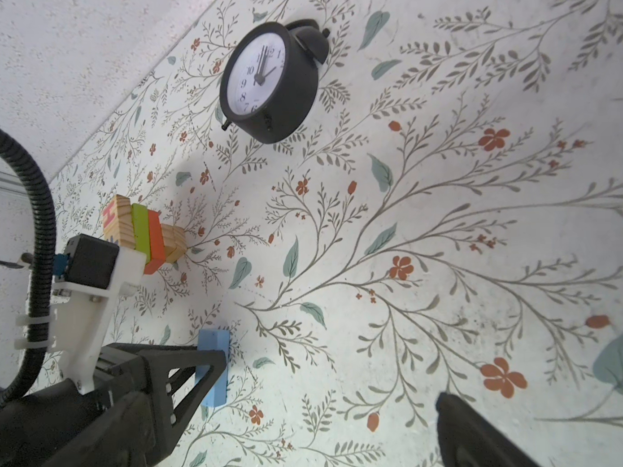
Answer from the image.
- Given the gripper's current pointing direction, how far ahead of the fingertips is the round black clock?
Options: 494 mm | 235 mm | 53 mm | 112 mm
- 235 mm
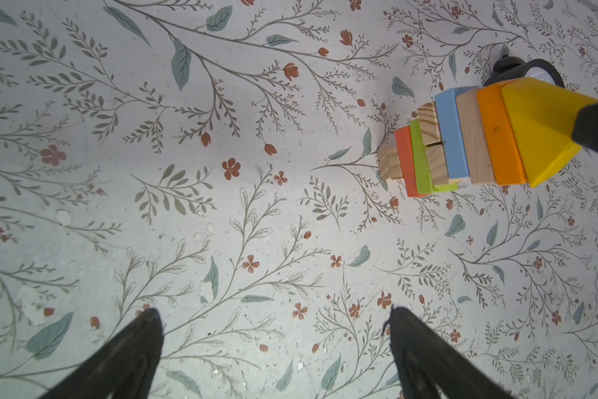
- Given the gripper's current pointing direction, how far ahead of the fingertips is the orange block at (x=506, y=160)?
Options: 282 mm | 75 mm | 39 mm | 145 mm
- 75 mm
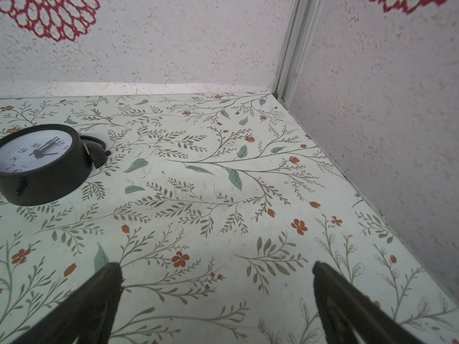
- Given the gripper's current pointing direction, how far ahead of the fingertips is the black clock?
Options: 185 mm | 107 mm
- 107 mm
